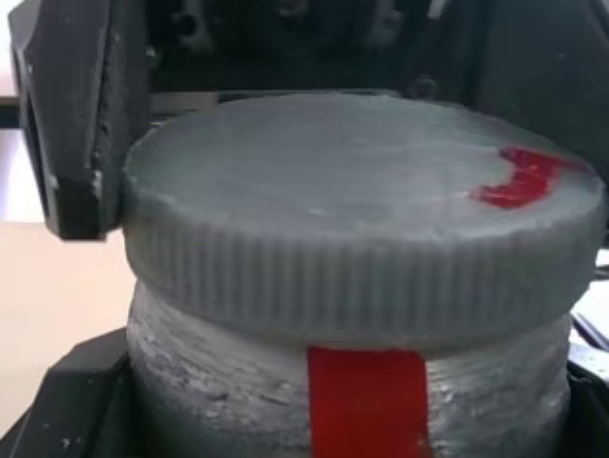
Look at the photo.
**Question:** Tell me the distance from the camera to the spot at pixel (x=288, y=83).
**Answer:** roughly 13.9 centimetres

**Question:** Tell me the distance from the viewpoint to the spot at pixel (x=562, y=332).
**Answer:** roughly 7.3 centimetres

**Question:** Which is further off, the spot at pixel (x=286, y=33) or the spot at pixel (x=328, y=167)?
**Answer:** the spot at pixel (x=286, y=33)

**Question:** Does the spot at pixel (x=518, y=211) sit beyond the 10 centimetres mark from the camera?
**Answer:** no

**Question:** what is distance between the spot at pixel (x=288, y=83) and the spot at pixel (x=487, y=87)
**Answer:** roughly 3.5 centimetres

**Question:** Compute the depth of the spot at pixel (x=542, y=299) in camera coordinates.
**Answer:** roughly 6.5 centimetres

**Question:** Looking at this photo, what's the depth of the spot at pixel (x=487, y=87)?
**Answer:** roughly 12.7 centimetres

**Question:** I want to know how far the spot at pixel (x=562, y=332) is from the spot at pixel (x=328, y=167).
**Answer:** roughly 2.8 centimetres

